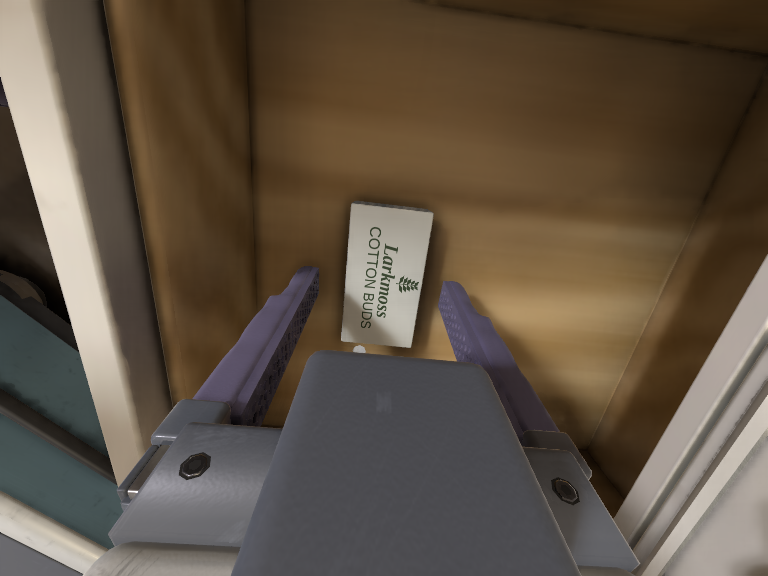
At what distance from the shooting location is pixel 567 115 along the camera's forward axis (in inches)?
6.32

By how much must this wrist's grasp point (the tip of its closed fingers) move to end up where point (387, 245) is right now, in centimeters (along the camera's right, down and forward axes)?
(0.4, -2.3, -0.5)

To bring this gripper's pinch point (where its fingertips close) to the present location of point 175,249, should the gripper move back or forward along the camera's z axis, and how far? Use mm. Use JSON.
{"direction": "back", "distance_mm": 58}

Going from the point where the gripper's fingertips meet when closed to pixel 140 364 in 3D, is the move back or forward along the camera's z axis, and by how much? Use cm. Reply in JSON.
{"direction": "back", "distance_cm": 6.0}

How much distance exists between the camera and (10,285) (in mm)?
355

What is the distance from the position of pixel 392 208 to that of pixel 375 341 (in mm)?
82

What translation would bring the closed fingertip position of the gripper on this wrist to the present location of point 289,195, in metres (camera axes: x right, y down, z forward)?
(-0.054, -0.054, 0.005)

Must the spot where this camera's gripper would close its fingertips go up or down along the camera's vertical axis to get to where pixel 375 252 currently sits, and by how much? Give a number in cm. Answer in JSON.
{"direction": "up", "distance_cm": 1.9}

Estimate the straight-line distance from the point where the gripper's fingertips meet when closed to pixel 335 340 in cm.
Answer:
6.3

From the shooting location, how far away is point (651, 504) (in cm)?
11.2

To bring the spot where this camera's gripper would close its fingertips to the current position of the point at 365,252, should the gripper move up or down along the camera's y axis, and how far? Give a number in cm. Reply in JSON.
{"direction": "up", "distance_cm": 1.9}

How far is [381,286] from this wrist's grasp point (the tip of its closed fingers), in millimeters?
3

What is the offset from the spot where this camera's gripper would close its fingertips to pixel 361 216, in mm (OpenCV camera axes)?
(-10, -38, -11)

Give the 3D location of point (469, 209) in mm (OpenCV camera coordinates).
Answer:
(52, -48, 177)

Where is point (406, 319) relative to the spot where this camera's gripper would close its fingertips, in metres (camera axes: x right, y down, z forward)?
(0.016, 0.020, 0.011)

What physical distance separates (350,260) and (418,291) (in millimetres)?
44

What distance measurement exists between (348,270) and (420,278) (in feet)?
0.138

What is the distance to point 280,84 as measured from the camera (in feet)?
0.505

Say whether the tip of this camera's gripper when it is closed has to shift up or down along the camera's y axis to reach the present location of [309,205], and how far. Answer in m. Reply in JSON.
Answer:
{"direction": "up", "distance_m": 0.049}

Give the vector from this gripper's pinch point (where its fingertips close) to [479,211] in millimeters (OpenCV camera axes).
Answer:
(60, -46, 9)
